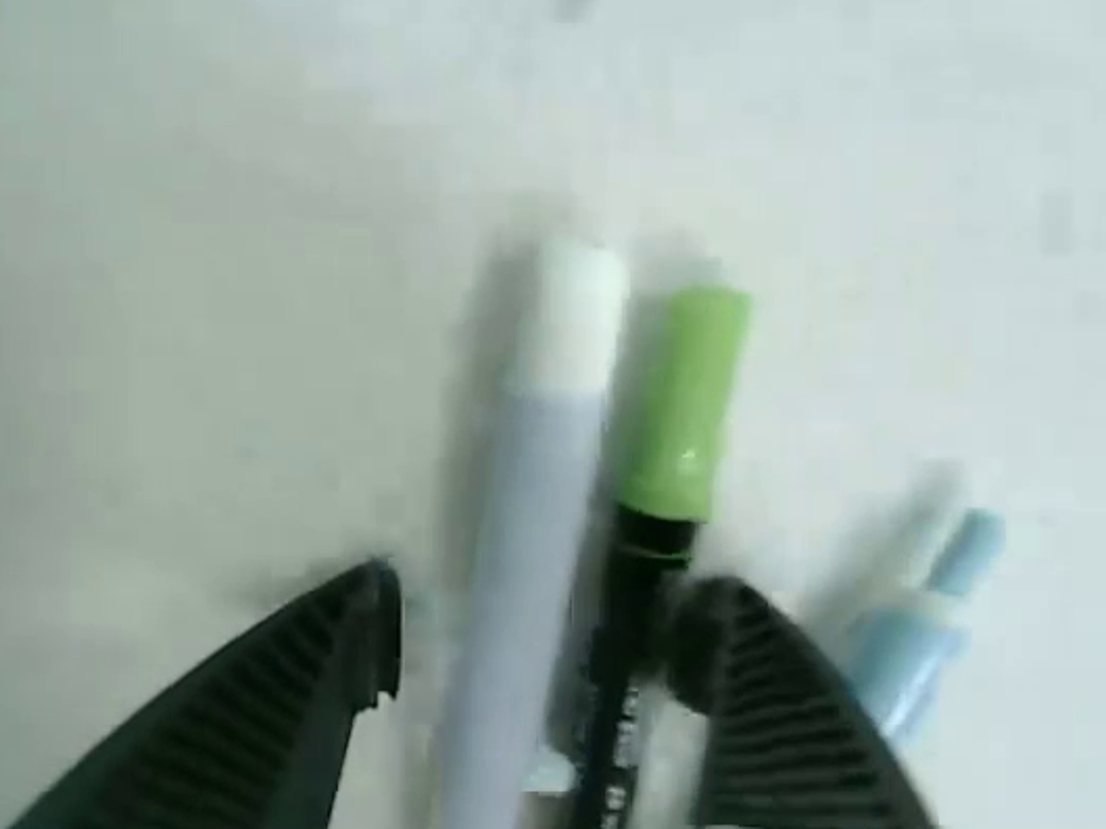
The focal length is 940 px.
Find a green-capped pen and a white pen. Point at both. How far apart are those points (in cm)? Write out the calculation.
Green-capped pen: pixel (672, 406), depth ≈ 11.4 cm
White pen: pixel (533, 479), depth ≈ 11.3 cm
Difference in the image plane ≈ 1.9 cm
Depth difference = 11.4 - 11.3 = 0.1 cm
Straight-line distance = sqrt(difference in the image plane^2 + depth difference^2) = sqrt(1.9^2 + 0.1^2) = 1.9 cm
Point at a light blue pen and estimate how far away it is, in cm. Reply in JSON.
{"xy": [919, 612], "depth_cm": 12.2}
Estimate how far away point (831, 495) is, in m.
0.121
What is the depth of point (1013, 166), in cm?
10.4
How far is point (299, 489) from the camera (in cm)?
12.3
